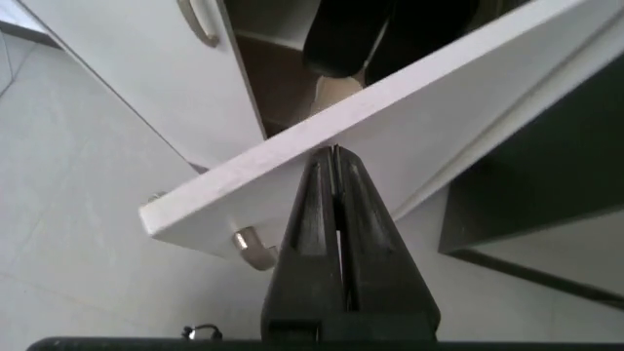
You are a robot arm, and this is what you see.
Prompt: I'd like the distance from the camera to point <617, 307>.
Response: Estimated at 34.0 inches.

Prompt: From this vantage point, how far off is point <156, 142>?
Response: 40.9 inches.

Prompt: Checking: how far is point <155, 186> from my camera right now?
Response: Looks like 39.7 inches.

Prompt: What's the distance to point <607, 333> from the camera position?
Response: It's about 34.1 inches away.

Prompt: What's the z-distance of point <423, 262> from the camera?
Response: It's about 37.1 inches away.

